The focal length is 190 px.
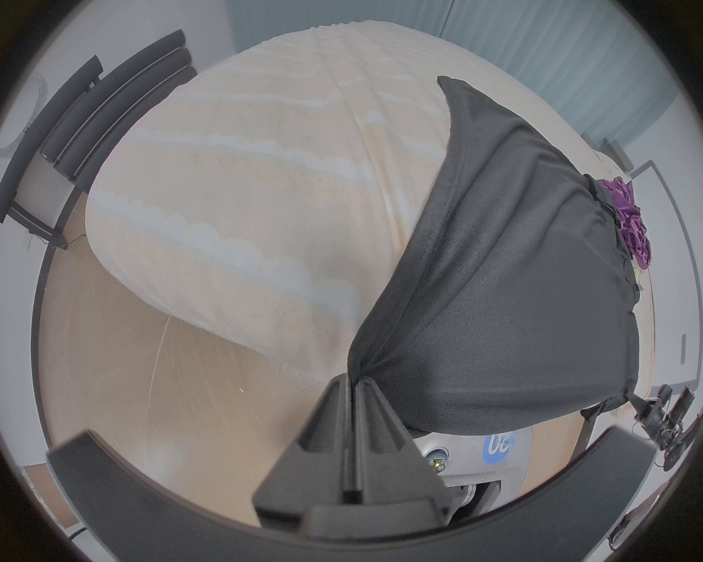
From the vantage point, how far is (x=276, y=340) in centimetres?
9.6

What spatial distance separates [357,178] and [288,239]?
57 mm

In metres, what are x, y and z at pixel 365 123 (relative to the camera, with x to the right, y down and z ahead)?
(0.012, -0.125, 0.125)

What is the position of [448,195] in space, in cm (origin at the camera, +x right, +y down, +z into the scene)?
(6.3, -5.5, 10.7)

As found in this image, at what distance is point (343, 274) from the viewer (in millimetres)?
96

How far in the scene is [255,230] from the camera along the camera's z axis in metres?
0.095

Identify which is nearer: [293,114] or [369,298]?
[369,298]

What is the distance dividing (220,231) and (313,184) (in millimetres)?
60

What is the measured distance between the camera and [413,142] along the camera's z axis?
5.11 inches

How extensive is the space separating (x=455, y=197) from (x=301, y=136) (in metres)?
0.116

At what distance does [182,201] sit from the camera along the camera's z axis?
93 millimetres

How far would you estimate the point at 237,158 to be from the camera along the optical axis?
0.105 metres

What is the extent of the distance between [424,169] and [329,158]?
0.226 ft

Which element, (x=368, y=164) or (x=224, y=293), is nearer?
(x=224, y=293)

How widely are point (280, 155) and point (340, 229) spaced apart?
71mm

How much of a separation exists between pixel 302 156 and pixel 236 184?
0.046 metres

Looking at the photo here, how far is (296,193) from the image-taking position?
0.103 meters

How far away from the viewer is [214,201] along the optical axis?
3.76 inches

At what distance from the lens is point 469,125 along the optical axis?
133 millimetres

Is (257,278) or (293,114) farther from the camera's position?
(293,114)

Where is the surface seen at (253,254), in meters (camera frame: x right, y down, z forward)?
(-0.051, -0.014, 0.093)
